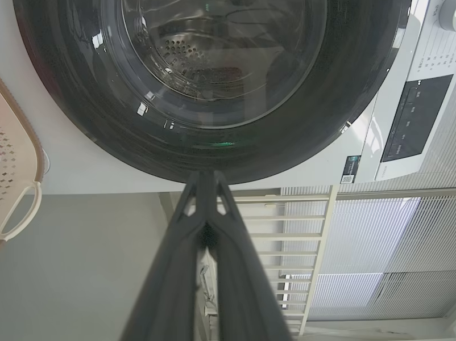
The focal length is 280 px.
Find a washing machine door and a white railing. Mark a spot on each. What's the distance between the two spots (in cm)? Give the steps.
Washing machine door: at (69, 76), depth: about 37.0 cm
White railing: at (294, 236), depth: about 143.5 cm
Difference in the image plane: about 88.9 cm
Depth difference = 143.5 - 37.0 = 106.5 cm
Total distance = sqrt(difference in the image plane^2 + depth difference^2) = sqrt(88.9^2 + 106.5^2) = 138.7 cm
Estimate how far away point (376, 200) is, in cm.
133.6
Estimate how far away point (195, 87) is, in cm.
42.8
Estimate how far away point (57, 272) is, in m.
0.702
